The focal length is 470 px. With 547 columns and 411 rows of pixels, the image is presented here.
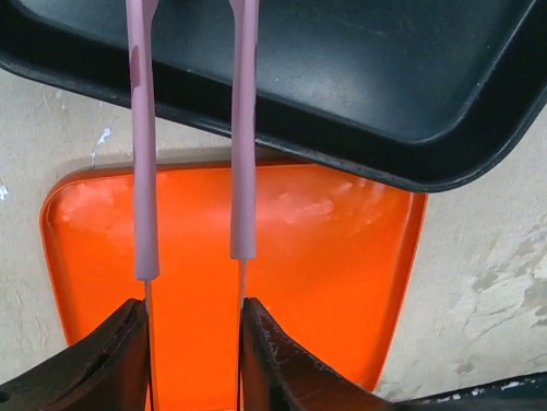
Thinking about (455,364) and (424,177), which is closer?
(424,177)

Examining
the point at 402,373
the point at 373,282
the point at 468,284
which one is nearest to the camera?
the point at 373,282

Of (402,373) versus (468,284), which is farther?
(402,373)

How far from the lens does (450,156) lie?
232 millimetres

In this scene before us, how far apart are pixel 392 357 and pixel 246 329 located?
0.23 metres

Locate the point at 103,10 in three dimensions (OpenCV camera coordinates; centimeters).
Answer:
(-6.5, -7.4, 17.5)

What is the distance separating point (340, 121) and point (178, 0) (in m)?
0.09

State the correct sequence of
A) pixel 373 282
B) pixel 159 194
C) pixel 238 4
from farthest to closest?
pixel 373 282
pixel 159 194
pixel 238 4

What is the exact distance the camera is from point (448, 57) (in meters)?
0.22

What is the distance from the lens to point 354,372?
31.4cm

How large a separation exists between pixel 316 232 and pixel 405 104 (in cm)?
7.5

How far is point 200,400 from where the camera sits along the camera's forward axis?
0.974ft

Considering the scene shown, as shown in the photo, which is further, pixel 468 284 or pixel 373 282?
pixel 468 284

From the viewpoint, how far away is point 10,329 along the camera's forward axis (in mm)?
238

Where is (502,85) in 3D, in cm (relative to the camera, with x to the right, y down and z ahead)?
(10.1, -5.3, 22.4)

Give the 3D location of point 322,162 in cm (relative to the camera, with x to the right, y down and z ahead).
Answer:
(2.0, -1.8, 20.3)

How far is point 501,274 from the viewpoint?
0.989 feet

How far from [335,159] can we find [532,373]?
274 mm

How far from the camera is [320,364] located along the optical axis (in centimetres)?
9.3

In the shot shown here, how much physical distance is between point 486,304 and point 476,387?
0.09 meters

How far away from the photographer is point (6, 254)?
0.22m

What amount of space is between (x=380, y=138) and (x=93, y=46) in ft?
0.44

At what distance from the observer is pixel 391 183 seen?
0.22m
